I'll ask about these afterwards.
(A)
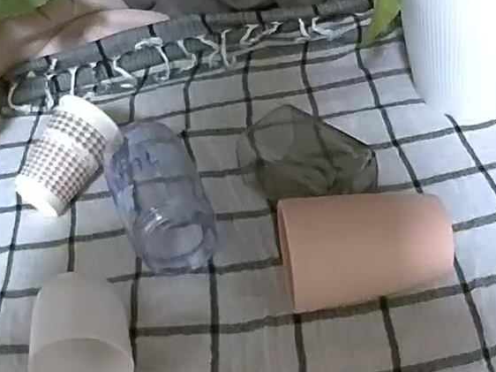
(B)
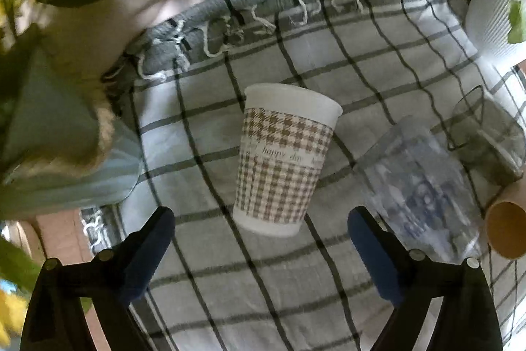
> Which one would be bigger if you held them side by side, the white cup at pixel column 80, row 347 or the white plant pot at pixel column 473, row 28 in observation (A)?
the white plant pot
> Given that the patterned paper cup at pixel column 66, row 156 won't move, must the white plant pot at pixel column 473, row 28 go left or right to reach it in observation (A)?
left
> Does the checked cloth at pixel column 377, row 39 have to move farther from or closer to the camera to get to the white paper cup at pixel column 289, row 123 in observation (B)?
closer
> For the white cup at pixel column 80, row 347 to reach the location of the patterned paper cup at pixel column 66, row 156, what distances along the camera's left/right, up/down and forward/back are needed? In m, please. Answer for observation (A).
0.058 metres left; 0.142 metres up; 0.128 metres forward
